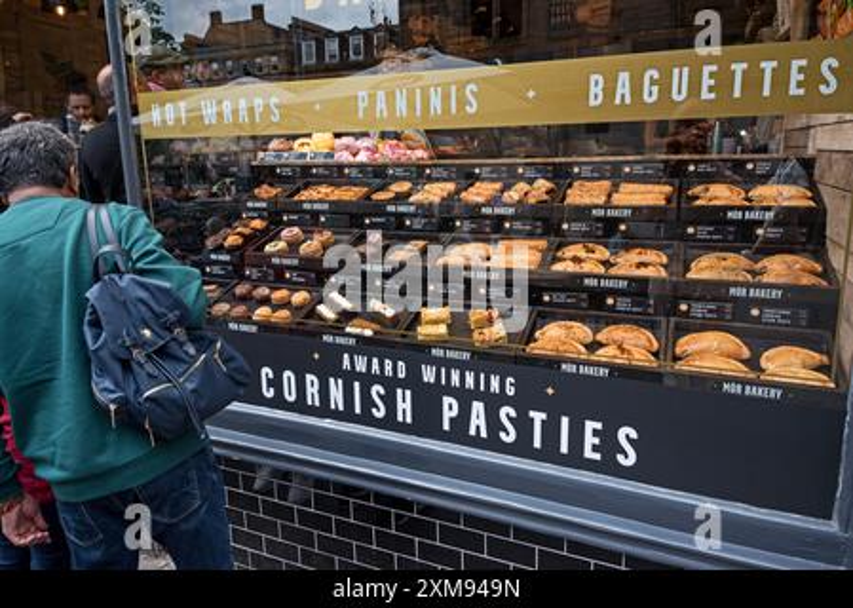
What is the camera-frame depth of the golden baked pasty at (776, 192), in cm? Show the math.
Edge pixels: (748, 192), (812, 192)
Real span parallel to the image plane ≈ 24.8 cm
Span in the image = 812 - 748 = 64 px
Focal length ≈ 650 px
Distance = focal length * real span / span in the image = 650 * 24.8 / 64 = 251.9 cm
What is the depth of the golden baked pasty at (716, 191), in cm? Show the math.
Edge pixels: (688, 191), (745, 192)
Real span parallel to the image plane ≈ 23.5 cm
Span in the image = sqrt((745 - 688)^2 + (192 - 191)^2) = 57 px
Distance = focal length * real span / span in the image = 650 * 23.5 / 57 = 268.0 cm
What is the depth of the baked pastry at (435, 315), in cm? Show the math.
Edge pixels: (420, 316), (451, 315)
Real span parallel to the image plane ≈ 13.7 cm
Span in the image = sqrt((451 - 420)^2 + (316 - 315)^2) = 31 px
Distance = focal length * real span / span in the image = 650 * 13.7 / 31 = 287.3 cm
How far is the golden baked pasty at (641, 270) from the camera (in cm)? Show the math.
Edge pixels: (608, 269), (667, 271)
Real span parallel to the image plane ≈ 23.6 cm
Span in the image = sqrt((667 - 608)^2 + (271 - 269)^2) = 59 px
Distance = focal length * real span / span in the image = 650 * 23.6 / 59 = 260.0 cm
